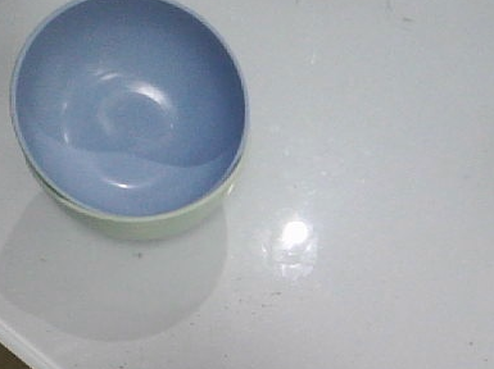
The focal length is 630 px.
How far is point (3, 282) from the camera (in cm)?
38.7
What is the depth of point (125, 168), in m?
0.423
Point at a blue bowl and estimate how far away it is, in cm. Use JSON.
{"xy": [130, 113], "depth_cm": 42.2}
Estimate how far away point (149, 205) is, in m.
0.404
